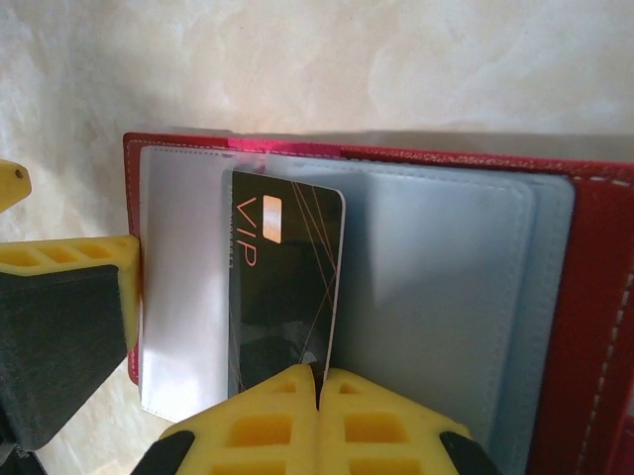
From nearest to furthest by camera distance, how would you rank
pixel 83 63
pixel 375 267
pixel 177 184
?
pixel 375 267, pixel 177 184, pixel 83 63

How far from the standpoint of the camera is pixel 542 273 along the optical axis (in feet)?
0.215

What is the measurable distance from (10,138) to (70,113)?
0.093m

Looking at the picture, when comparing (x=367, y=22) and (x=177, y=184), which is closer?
(x=367, y=22)

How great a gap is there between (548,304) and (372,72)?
0.058 meters

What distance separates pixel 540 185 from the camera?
0.064m

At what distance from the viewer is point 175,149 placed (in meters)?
0.119

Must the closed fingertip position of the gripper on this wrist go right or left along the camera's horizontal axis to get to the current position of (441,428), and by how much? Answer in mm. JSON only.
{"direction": "right", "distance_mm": 20}

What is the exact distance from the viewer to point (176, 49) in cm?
12.5

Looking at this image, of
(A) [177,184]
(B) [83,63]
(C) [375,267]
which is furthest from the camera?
(B) [83,63]

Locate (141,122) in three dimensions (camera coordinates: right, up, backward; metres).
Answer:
(-0.065, 0.044, -0.144)

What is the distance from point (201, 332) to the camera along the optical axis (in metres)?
0.121

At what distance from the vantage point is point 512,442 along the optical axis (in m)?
0.072

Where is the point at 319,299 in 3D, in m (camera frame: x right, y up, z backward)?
(0.001, -0.013, -0.088)

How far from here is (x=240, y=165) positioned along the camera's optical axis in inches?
4.12

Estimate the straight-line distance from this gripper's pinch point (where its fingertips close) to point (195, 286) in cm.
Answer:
5.1

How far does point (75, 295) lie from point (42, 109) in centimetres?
14.9

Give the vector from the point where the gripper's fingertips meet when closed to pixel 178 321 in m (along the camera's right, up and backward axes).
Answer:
(-0.046, 0.009, -0.033)

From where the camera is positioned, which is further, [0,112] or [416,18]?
[0,112]

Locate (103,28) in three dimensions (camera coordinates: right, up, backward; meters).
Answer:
(-0.084, 0.084, -0.151)

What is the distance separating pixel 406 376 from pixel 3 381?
0.100m

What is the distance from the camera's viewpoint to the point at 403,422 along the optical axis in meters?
0.068

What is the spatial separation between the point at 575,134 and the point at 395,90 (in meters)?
0.035

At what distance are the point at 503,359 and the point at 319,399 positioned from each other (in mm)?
35

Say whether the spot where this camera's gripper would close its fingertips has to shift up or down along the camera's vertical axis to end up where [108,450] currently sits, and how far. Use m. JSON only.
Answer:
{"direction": "down", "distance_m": 0.078}

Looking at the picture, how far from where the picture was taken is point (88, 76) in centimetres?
16.4

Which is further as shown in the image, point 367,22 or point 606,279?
point 367,22
